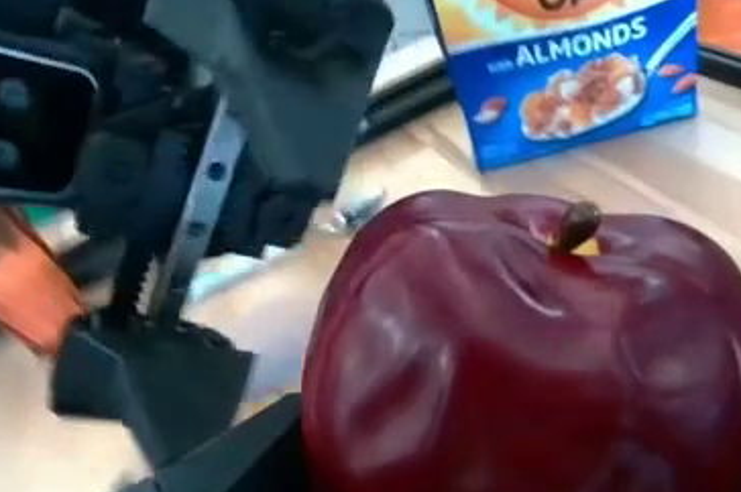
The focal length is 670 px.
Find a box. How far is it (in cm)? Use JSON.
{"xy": [562, 19], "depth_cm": 50.4}
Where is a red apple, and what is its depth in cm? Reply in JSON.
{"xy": [532, 371], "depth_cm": 7.8}
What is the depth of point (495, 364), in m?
0.078
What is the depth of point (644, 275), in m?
0.085
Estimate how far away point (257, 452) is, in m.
0.080
